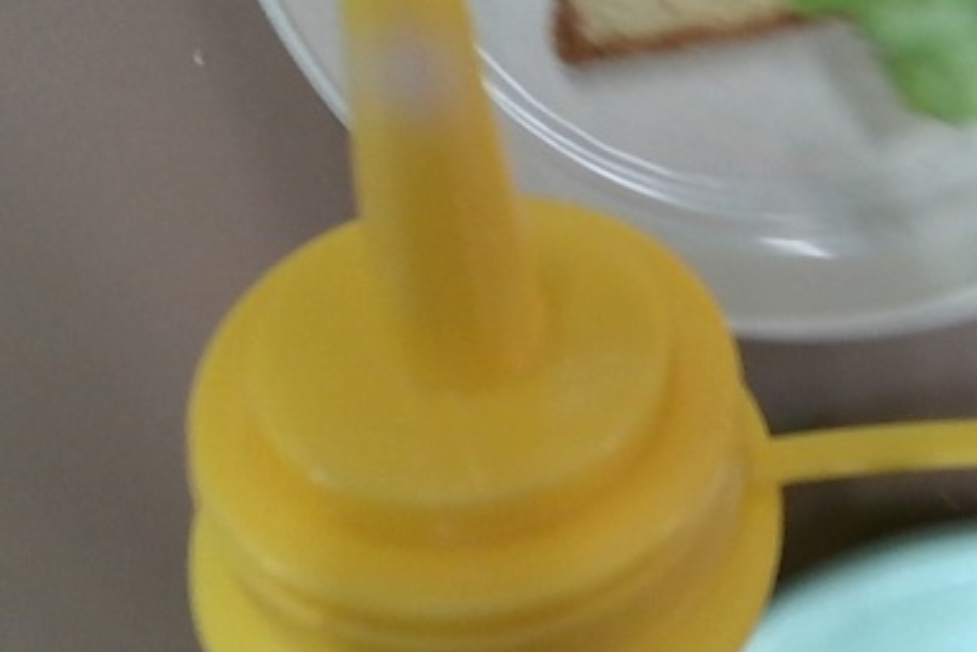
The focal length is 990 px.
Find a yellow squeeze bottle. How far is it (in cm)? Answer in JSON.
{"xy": [487, 489], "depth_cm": 7.6}
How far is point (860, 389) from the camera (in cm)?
22.1
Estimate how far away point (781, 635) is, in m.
0.238
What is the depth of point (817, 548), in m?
0.239
